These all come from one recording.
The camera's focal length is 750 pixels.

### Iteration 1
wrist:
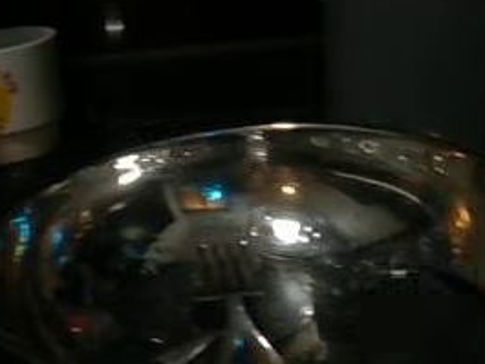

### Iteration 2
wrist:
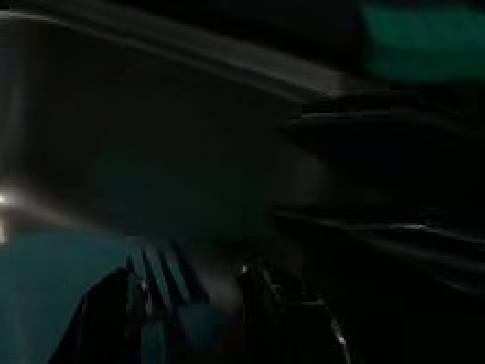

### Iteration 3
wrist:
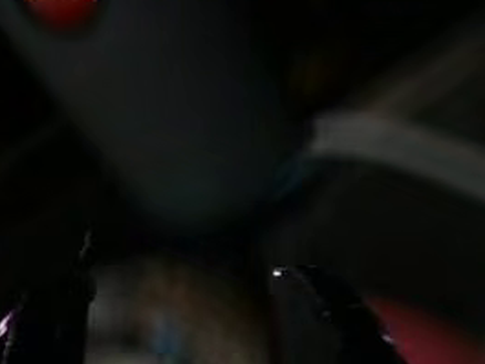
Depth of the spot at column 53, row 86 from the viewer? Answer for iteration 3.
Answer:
14.4 in
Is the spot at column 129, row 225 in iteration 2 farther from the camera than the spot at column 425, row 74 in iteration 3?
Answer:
Yes
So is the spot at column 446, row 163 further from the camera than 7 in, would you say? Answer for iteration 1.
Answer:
Yes
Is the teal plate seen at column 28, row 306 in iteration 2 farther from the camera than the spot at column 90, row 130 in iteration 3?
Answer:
Yes
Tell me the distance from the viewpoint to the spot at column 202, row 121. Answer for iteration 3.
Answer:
15.2 in
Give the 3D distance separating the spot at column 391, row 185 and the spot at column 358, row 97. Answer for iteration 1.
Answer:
7.7 in
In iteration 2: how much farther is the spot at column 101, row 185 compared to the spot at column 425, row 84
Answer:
3.9 in
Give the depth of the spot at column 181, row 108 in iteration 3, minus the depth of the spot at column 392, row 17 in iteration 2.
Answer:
-6.1 in
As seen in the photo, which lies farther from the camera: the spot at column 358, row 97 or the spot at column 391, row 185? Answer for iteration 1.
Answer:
The spot at column 358, row 97
